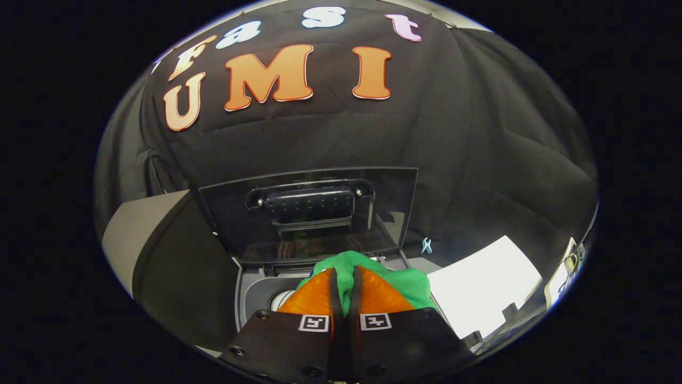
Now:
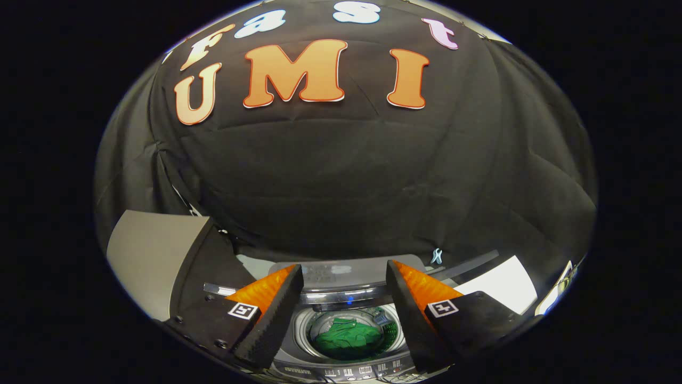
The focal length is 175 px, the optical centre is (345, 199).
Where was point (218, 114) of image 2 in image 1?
[202, 119]
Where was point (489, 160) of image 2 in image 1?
[464, 143]
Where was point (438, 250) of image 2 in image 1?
[427, 240]
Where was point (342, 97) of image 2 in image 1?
[311, 94]
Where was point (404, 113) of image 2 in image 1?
[370, 104]
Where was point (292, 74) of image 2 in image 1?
[266, 79]
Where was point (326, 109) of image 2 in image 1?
[298, 106]
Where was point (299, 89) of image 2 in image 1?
[272, 91]
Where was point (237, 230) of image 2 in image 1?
[227, 230]
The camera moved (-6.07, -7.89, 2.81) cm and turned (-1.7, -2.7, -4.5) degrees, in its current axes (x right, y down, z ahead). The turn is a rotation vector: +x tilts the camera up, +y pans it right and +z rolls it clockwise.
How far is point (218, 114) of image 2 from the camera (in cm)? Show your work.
Match in image 1: (202, 119)
Lens distortion: too large to triangulate
Depth by eye ≈ 50.7 cm
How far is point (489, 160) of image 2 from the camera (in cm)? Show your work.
Match in image 1: (464, 143)
Lens distortion: too large to triangulate
Depth by eye ≈ 65.3 cm
